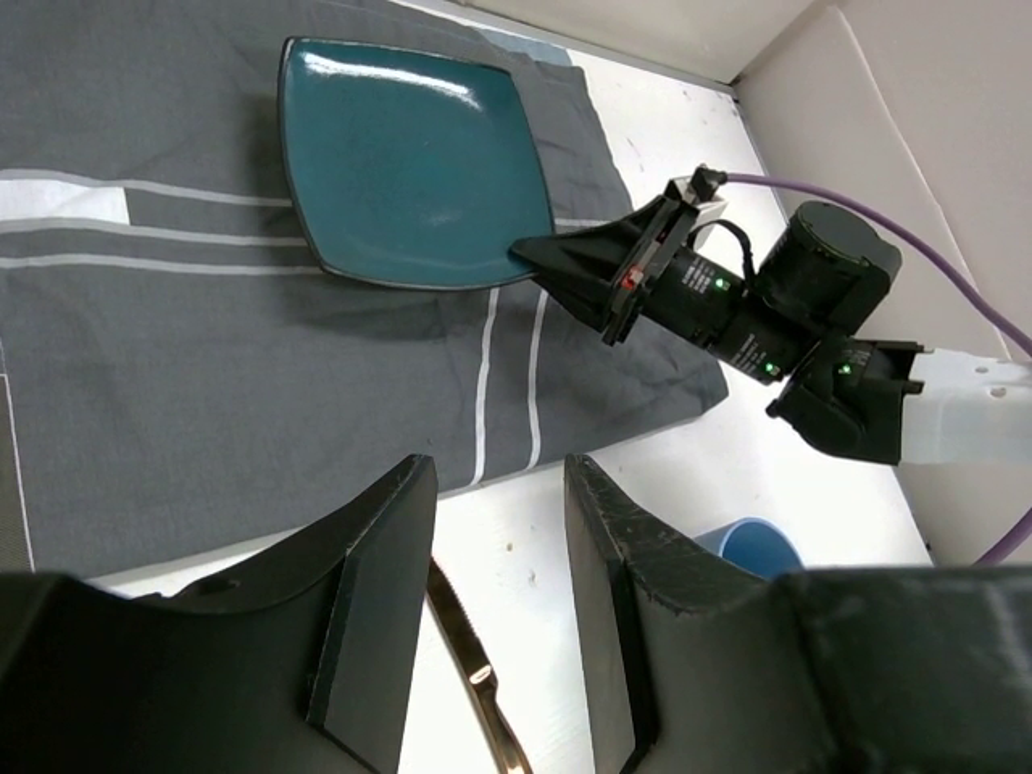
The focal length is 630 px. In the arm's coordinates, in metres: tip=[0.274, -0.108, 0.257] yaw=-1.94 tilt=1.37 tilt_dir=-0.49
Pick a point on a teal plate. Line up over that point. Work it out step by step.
Teal plate: at (413, 165)
Going straight down, the gripper lands at: (270, 594)
Error right in the picture ≈ 0.038 m
Error up in the picture ≈ 0.279 m
Picture right, in the arm's axes = (cos(yaw), sin(yaw)) = (cos(-1.94), sin(-1.94)) = (-0.361, -0.933)
Picture up, in the arm's axes = (-sin(yaw), cos(yaw)) = (0.933, -0.361)
Move = error right · picture right + error up · picture up = 0.038 · (-0.361, -0.933) + 0.279 · (0.933, -0.361) = (0.247, -0.136) m
Goal = tip + move = (0.274, -0.108) + (0.247, -0.136) = (0.521, -0.244) m
Length of the move = √(0.247² + (-0.136)²) = 0.282 m
Lined up before moving (within 0.02 m)? 0.282 ≥ 0.02, so no
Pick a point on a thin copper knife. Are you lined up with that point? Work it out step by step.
Thin copper knife: at (463, 644)
Going straight down, the gripper lands at: (270, 594)
Error right in the picture ≈ 0.121 m
Error up in the picture ≈ -0.020 m
Picture right, in the arm's axes = (cos(yaw), sin(yaw)) = (cos(-1.94), sin(-1.94)) = (-0.361, -0.933)
Picture up, in the arm's axes = (-sin(yaw), cos(yaw)) = (0.933, -0.361)
Move = error right · picture right + error up · picture up = 0.121 · (-0.361, -0.933) + (-0.020) · (0.933, -0.361) = (-0.062, -0.106) m
Goal = tip + move = (0.274, -0.108) + (-0.062, -0.106) = (0.212, -0.214) m
Length of the move = √((-0.062)² + (-0.106)²) = 0.123 m
Lined up (within 0.02 m)? 0.123 ≥ 0.02, so no
